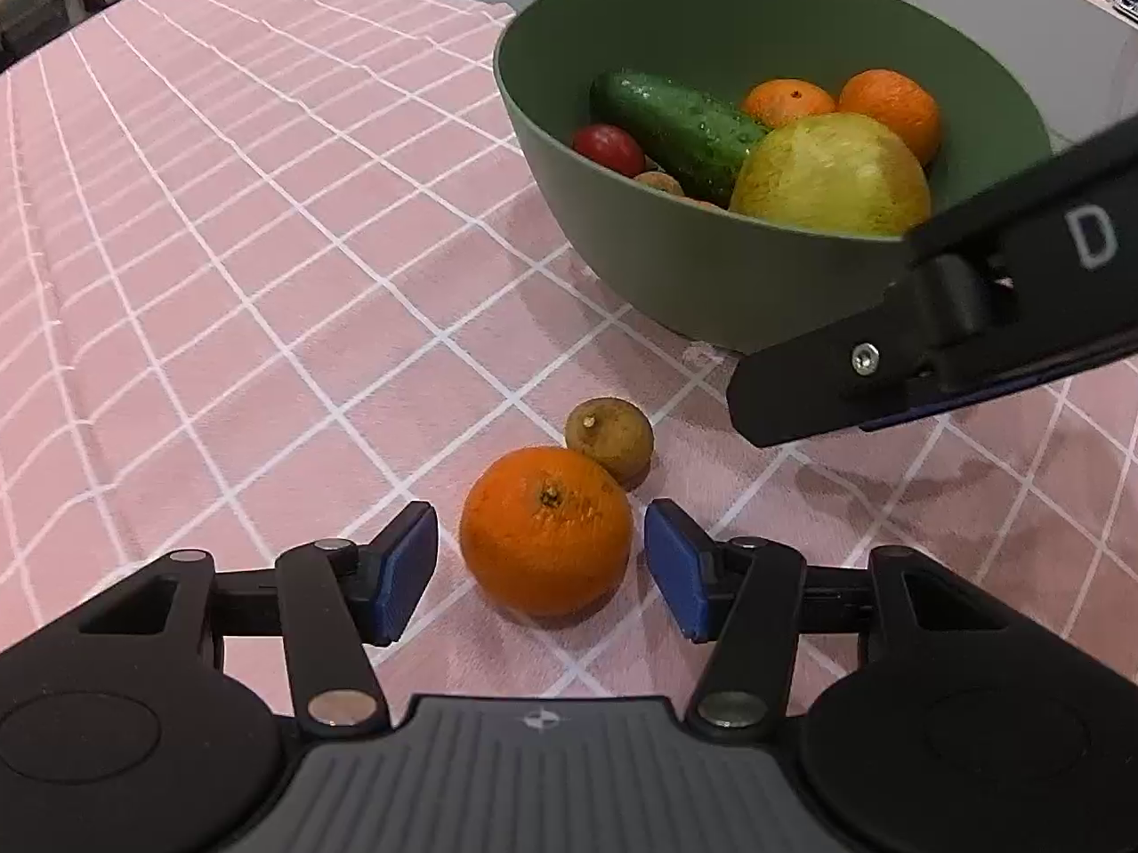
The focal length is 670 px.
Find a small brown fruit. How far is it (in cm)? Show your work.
Position in the image: (610, 440)
Opposite edges: (575, 407), (651, 461)
Apparent span = √((651 − 575)² + (461 − 407)²) = 93 px
Actual span ≈ 2.7 cm
Distance = focal length × actual span ÷ apparent span = 670 × 2.7 ÷ 93 = 19.5 cm
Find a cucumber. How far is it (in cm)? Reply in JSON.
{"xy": [680, 133], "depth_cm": 24.4}
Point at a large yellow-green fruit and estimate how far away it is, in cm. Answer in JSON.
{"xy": [835, 178], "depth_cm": 16.1}
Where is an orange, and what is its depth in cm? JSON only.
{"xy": [548, 531], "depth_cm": 14.5}
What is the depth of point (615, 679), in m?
0.161
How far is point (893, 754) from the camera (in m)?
0.048
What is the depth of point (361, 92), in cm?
36.3
